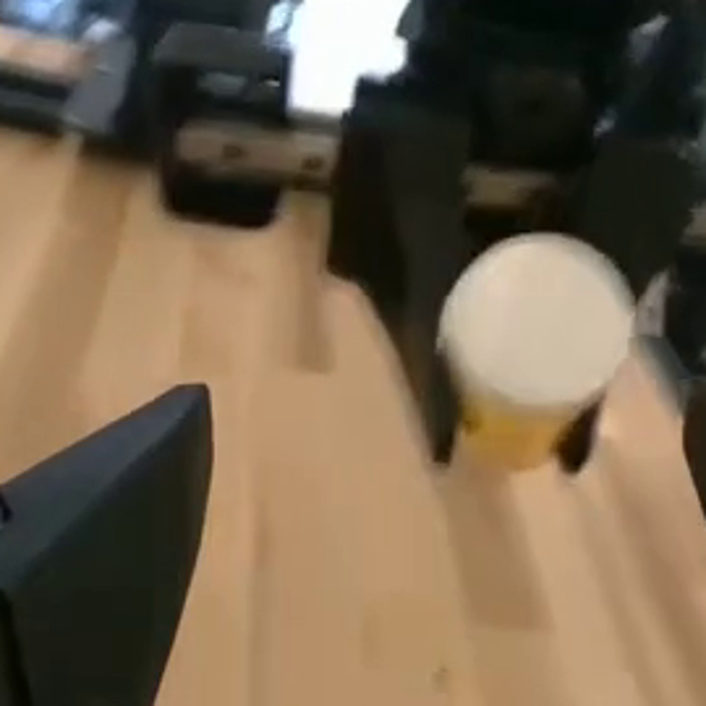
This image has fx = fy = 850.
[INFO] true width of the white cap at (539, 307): 2.6 centimetres
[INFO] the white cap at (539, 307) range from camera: 12.1 centimetres
